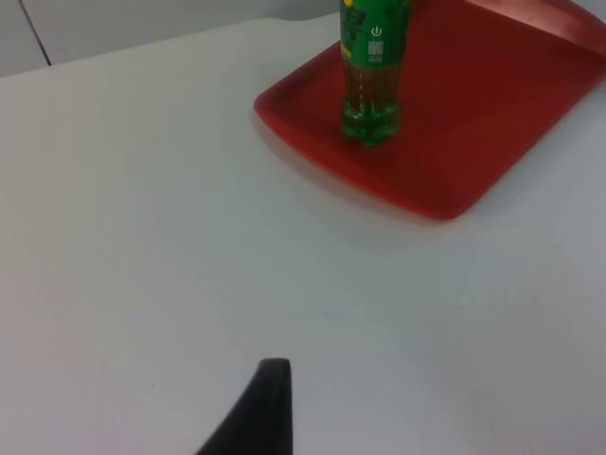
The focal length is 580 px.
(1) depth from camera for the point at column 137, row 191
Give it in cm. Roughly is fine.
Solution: Maybe 56 centimetres.
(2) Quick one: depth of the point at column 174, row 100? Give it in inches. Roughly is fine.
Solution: 25 inches from the camera.
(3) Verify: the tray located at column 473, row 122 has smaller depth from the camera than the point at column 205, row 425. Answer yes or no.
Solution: No
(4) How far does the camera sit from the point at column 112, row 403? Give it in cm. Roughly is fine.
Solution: Looks like 42 centimetres.
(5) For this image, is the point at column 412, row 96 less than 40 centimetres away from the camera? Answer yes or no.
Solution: No
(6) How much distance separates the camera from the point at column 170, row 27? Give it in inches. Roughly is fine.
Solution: Around 28 inches.
